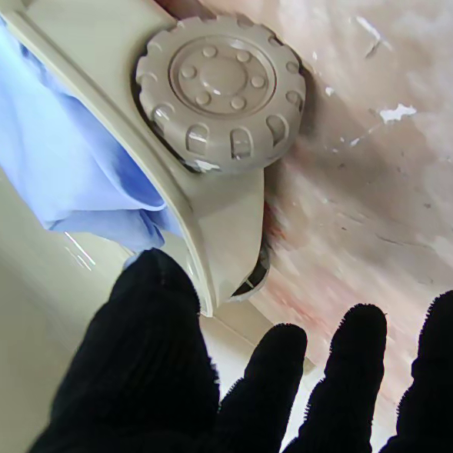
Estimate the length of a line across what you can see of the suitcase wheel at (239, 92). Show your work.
Real size ~ 5.7 cm
Endpoints: (137, 100), (307, 87)
Size in the image = sqrt((307 - 137)**2 + (100 - 87)**2) = 170 px
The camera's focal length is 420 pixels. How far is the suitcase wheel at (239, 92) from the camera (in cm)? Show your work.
Distance = focal length * real size / size in the image = 420 * 5.7 / 170 = 14.1 cm
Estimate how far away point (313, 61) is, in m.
0.147
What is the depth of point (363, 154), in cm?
16.2
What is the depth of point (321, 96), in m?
0.156
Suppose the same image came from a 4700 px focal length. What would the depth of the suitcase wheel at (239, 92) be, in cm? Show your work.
Distance = focal length * real size / size in the image = 4700 * 5.7 / 170 = 157.6 cm
